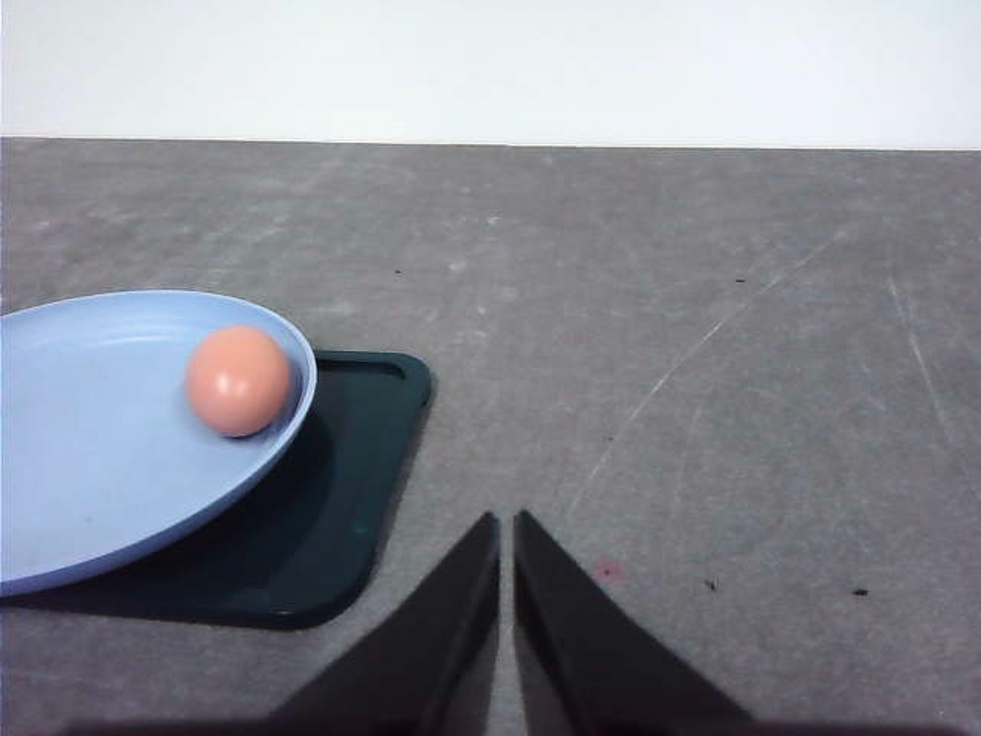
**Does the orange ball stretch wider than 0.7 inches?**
yep

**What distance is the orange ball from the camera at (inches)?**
11.5

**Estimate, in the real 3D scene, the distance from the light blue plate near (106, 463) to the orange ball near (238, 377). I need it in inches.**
2.7

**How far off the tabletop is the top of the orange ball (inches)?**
1.8

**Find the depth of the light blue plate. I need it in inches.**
11.7

